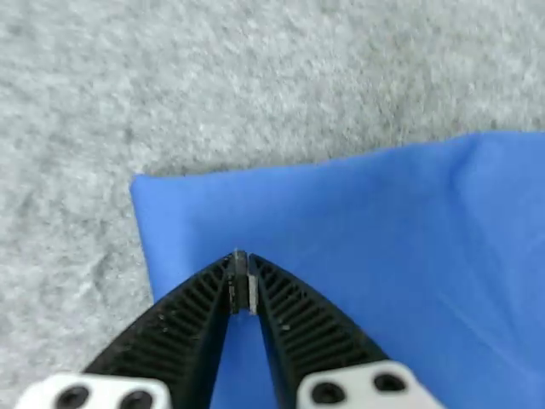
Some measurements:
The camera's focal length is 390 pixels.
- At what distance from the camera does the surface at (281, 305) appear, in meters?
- about 0.101 meters
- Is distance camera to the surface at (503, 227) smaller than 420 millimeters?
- yep
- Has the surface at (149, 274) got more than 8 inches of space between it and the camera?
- nope
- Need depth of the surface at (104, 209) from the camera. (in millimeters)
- about 149 millimeters
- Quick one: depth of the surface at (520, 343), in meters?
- about 0.179 meters
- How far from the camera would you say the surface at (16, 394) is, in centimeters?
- about 14.2 centimeters
